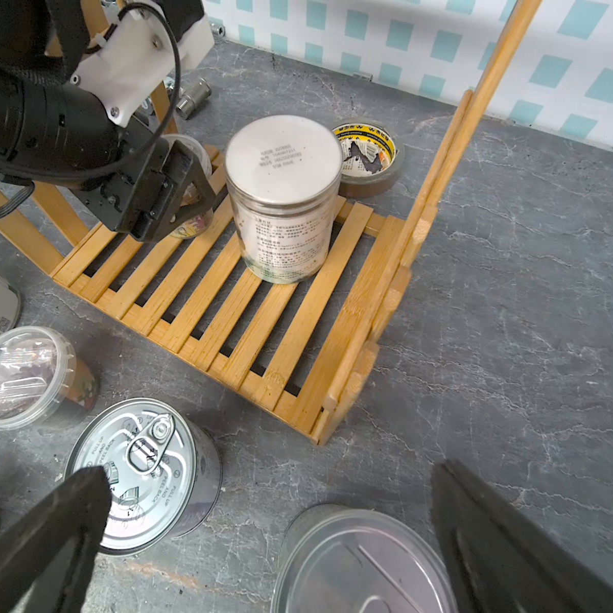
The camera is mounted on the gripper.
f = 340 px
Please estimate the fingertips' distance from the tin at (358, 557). 8.0 cm
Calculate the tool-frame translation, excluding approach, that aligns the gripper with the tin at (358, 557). 3.7 cm to the right, 6.8 cm down
